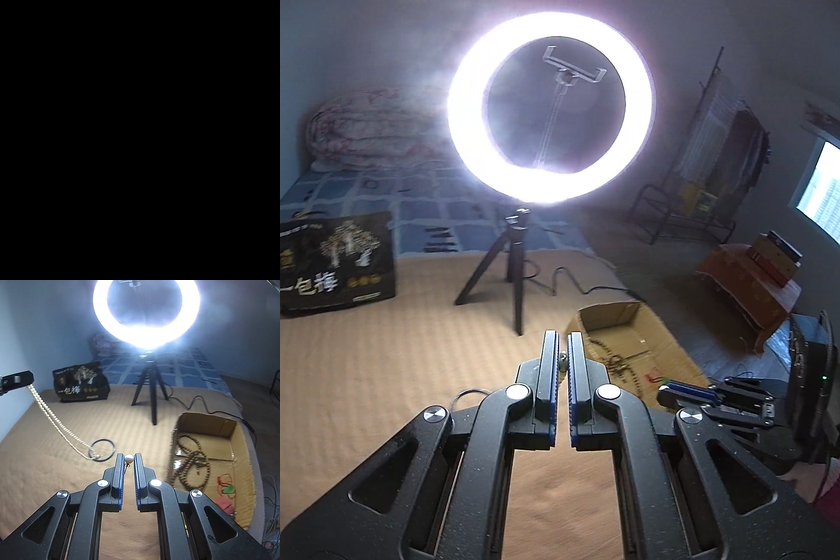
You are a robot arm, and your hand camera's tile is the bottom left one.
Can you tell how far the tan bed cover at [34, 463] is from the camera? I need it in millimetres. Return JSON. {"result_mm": 290}
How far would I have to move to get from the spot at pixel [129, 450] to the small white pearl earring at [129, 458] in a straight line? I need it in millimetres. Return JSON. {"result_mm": 208}
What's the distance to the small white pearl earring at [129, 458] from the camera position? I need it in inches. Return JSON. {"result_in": 4.6}
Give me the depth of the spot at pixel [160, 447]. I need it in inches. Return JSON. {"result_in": 12.6}
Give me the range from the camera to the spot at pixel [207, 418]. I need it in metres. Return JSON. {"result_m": 0.299}
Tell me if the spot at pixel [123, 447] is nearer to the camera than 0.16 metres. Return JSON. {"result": false}
